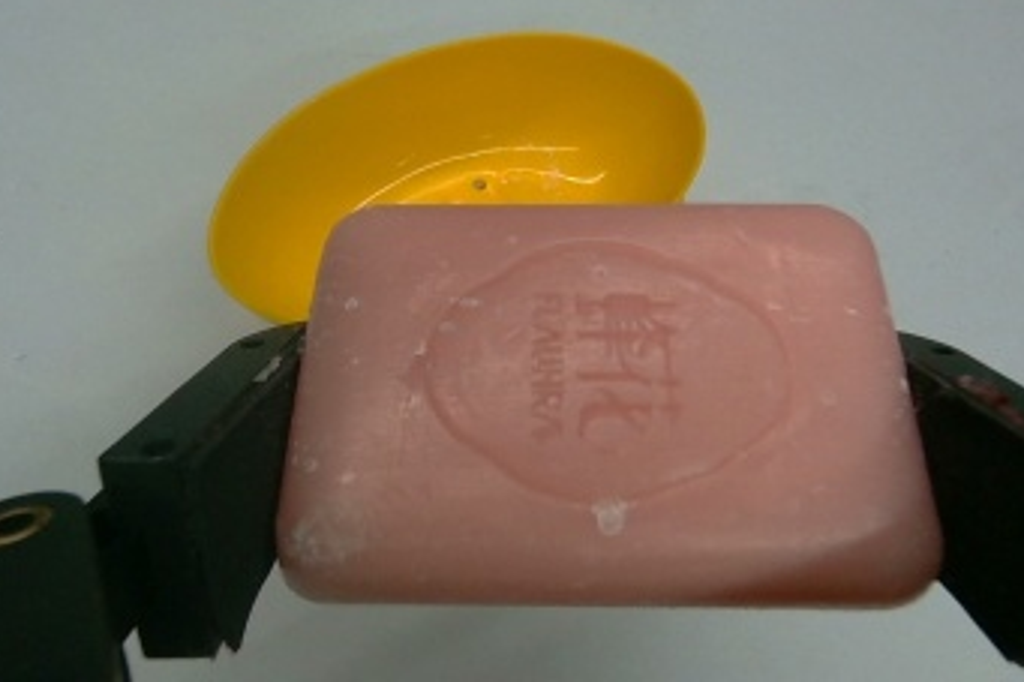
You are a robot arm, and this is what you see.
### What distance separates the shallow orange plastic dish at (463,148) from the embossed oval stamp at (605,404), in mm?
Roughly 128 millimeters in a straight line.

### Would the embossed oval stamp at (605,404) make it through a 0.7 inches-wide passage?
nope

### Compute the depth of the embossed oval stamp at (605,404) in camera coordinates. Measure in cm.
Somewhere near 7.5 centimeters.

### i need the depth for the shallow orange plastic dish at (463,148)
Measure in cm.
The shallow orange plastic dish at (463,148) sits about 18.5 centimeters away.

